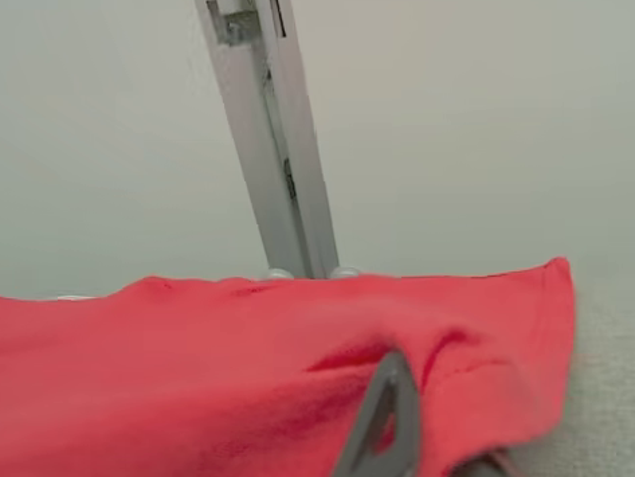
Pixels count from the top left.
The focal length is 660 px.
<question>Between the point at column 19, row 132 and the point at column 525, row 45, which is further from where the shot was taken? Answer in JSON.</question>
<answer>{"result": "point at column 19, row 132"}</answer>
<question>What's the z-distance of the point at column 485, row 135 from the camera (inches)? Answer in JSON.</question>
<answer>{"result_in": 24.1}</answer>
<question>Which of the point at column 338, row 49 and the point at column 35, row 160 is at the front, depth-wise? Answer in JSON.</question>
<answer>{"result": "point at column 338, row 49"}</answer>
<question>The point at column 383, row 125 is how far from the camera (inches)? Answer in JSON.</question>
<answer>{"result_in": 24.8}</answer>
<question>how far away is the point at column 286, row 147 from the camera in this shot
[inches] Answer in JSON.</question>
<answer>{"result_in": 26.3}</answer>
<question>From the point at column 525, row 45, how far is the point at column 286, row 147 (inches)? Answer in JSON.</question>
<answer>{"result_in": 9.5}</answer>
